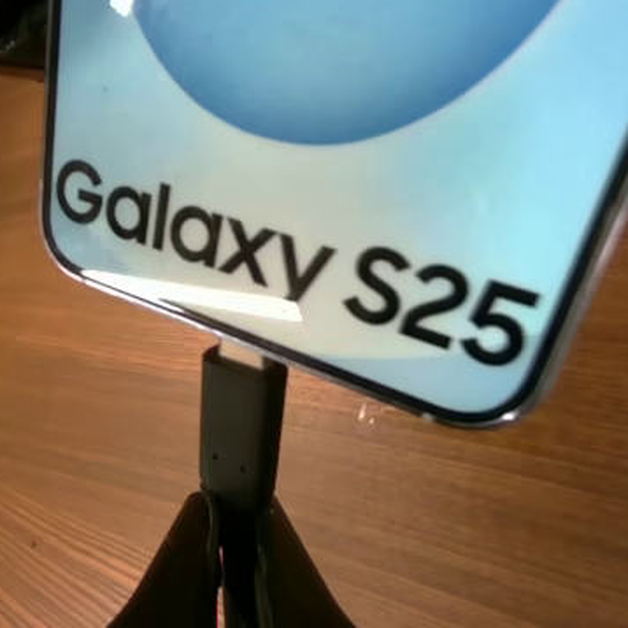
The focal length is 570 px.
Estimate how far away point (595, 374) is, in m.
0.262
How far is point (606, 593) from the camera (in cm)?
24.5
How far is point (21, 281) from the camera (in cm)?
53.0
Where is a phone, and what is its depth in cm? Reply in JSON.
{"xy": [348, 164], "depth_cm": 6.0}
